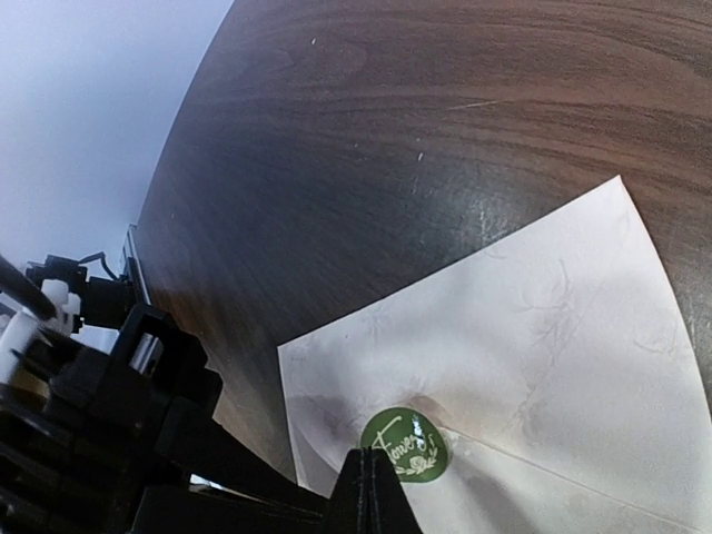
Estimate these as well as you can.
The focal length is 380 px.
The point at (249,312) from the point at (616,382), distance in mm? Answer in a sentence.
Taking depth into account, the point at (249,312) and the point at (616,382) are 185mm apart.
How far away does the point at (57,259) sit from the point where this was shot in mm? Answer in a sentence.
By my estimate, the point at (57,259) is 342mm from the camera.
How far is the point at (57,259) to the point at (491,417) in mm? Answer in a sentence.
Taking depth into account, the point at (57,259) and the point at (491,417) are 465mm apart.
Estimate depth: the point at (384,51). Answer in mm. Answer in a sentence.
The estimated depth of the point at (384,51) from the camera is 171mm.
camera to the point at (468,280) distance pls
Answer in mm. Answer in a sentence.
The range from the camera to the point at (468,280) is 116mm.
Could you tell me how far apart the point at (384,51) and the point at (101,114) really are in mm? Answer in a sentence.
The vector from the point at (384,51) to the point at (101,114) has a length of 532mm.
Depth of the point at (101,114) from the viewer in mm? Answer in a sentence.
In this image, the depth of the point at (101,114) is roughly 467mm.
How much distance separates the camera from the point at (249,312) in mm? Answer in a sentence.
The point at (249,312) appears at a camera distance of 210mm.
